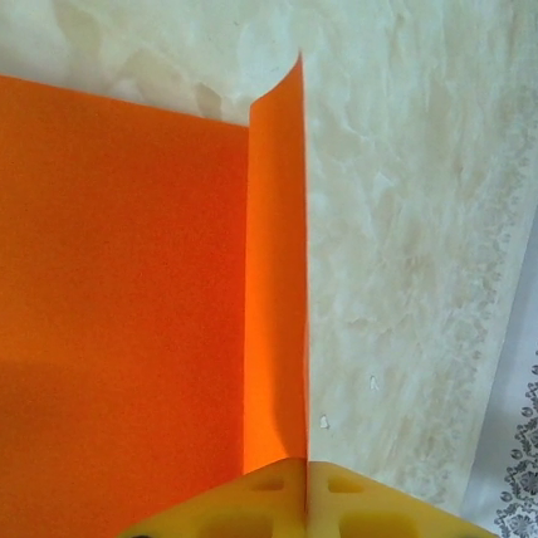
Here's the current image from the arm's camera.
measured fingertip distance to the orange sheet at (x=79, y=231):
6.6 cm
